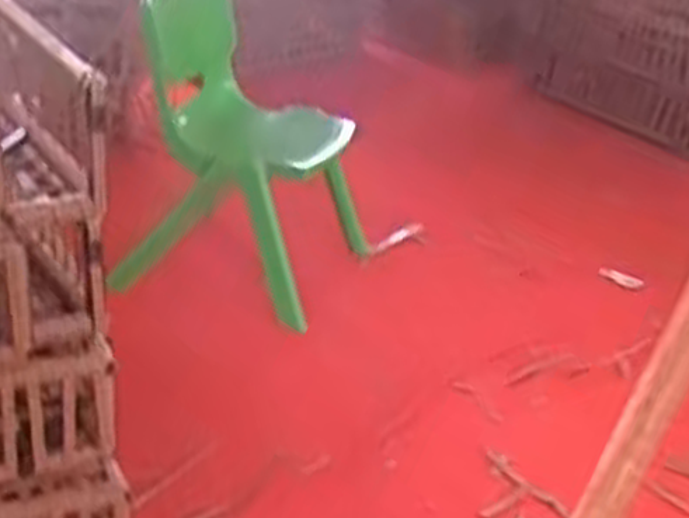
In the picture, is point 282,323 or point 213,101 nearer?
point 282,323

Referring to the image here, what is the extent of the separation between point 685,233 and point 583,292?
40.6 cm

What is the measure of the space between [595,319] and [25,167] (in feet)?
3.76

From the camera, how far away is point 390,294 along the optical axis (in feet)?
6.76

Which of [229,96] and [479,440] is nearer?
[479,440]

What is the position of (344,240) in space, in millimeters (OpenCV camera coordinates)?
(0, -36, 2209)

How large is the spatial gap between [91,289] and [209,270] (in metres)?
0.72

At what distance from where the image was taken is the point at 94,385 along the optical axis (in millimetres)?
1166

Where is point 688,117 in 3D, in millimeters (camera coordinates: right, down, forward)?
(827, -340, 2778)

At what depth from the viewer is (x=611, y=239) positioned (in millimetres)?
2303

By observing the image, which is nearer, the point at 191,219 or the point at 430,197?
the point at 191,219

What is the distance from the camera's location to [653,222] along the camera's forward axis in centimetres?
240.9

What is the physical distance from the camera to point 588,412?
5.591 feet

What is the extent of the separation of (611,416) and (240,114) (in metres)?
0.87

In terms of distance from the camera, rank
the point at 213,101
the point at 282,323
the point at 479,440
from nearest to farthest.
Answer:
the point at 479,440, the point at 282,323, the point at 213,101

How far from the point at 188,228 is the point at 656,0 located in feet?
4.75

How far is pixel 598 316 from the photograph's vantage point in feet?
6.60

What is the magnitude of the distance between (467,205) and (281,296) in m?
0.76

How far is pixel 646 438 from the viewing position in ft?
1.00

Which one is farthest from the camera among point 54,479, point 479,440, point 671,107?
point 671,107

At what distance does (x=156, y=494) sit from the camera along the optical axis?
4.762 ft

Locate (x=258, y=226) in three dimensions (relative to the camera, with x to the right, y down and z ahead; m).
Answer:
(-0.139, -0.052, 1.813)

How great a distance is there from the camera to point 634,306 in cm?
204.7
